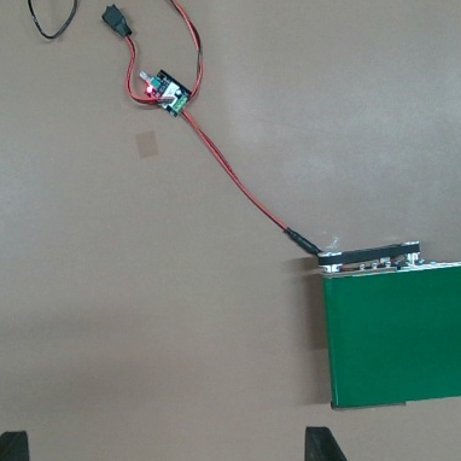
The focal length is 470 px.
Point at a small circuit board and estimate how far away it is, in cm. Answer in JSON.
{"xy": [162, 86], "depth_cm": 55.9}
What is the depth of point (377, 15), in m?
0.547
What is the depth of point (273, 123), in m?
0.566
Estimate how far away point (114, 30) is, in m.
0.561
